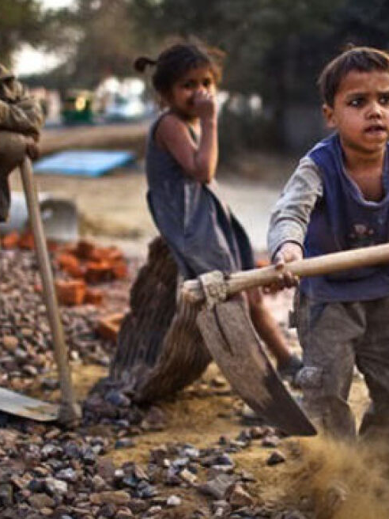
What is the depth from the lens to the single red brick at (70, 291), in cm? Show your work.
Edges: (55, 290), (86, 290)
Actual size parallel to the image plane ≈ 23.2 cm
Size in pixels = 86 − 55 = 31 px
Focal length ≈ 760 px
Depth = focal length × actual size / size in pixels = 760 × 23.2 / 31 = 568.8 cm
